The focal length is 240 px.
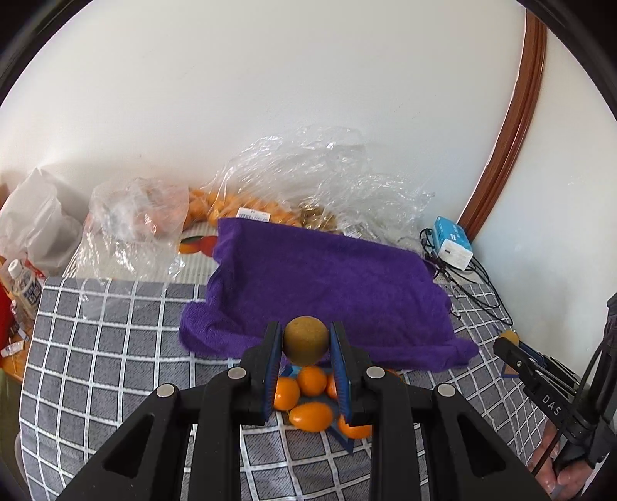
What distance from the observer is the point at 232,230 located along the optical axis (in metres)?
0.335

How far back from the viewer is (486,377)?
26.9 cm

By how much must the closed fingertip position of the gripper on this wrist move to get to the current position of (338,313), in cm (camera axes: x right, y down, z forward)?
(4.4, 2.6, 18.0)

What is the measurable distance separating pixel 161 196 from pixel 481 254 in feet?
2.700

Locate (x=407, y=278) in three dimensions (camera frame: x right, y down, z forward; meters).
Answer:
(0.185, 0.019, 0.401)

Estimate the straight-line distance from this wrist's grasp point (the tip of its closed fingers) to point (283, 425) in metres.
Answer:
0.135

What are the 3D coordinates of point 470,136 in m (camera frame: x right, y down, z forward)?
(0.430, -0.342, 0.433)

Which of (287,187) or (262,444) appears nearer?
(262,444)

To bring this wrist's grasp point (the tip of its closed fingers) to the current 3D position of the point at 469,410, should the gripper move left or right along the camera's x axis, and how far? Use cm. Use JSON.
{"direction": "right", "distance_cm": 5.3}

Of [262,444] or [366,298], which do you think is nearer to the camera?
[262,444]

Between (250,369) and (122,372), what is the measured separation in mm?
211

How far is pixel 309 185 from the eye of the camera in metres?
0.427

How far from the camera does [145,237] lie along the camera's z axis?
0.890 feet

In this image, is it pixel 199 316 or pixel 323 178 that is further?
pixel 323 178

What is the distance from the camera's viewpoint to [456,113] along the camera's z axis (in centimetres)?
39.0

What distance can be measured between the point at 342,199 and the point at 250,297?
0.258m

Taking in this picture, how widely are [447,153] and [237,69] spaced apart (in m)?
0.507

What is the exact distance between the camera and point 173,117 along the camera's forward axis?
31.5 cm

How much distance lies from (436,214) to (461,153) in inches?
7.85

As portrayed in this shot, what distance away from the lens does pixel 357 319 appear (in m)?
0.311

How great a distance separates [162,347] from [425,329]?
35.7 centimetres

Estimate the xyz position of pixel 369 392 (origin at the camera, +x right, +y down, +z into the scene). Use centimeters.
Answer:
(2.2, 4.3, 7.2)

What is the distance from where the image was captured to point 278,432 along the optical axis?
186 millimetres

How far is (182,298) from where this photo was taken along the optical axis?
0.863 ft

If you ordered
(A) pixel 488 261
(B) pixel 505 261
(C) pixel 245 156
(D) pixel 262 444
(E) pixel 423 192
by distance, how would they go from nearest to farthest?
(D) pixel 262 444 → (C) pixel 245 156 → (E) pixel 423 192 → (B) pixel 505 261 → (A) pixel 488 261

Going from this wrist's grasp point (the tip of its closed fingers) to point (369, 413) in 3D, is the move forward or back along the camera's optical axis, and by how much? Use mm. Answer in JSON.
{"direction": "back", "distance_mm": 66}

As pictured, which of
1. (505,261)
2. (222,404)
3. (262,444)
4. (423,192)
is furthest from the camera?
(505,261)
